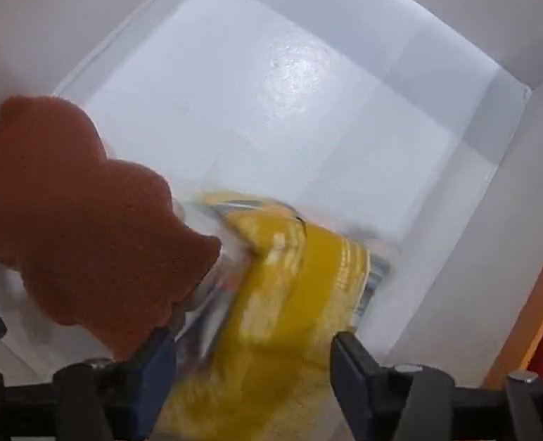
[INFO] distance camera to the spot at (358, 175) (cm): 26
[INFO] the spot at (37, 362) observed depth (cm): 22
[INFO] depth at the spot at (95, 346) (cm): 22
[INFO] depth offset the spot at (395, 128) relative to the spot at (38, 114) (cm): 6
